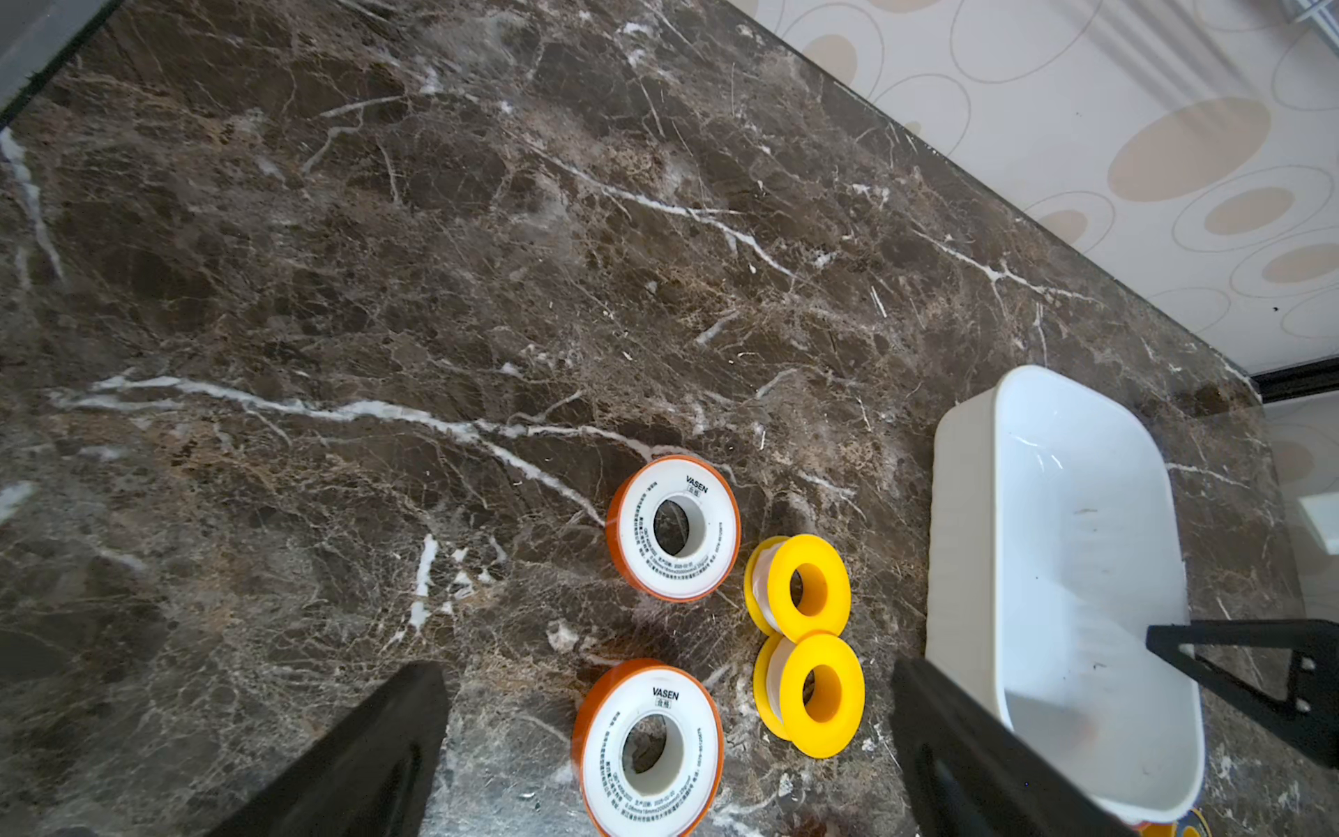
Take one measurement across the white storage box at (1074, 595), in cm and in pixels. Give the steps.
True span ≈ 18.7 cm
Edge pixels: (927, 613), (1185, 583)
Apparent span = sqrt((1185 - 927)^2 + (613 - 583)^2) = 260 px
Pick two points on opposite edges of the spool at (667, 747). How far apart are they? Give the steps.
True span ≈ 7.5 cm
Edge pixels: (572, 747), (722, 747)
Apparent span = 722 - 572 = 150 px
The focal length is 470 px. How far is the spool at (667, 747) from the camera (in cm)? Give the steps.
Distance from the camera = focal length * true span / apparent span = 470 * 7.5 / 150 = 23.5 cm
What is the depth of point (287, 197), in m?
0.24
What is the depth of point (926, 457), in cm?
36.1
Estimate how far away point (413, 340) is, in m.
0.24
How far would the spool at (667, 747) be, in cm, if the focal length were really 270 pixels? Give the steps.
Distance from the camera = focal length * true span / apparent span = 270 * 7.5 / 150 = 13.5 cm
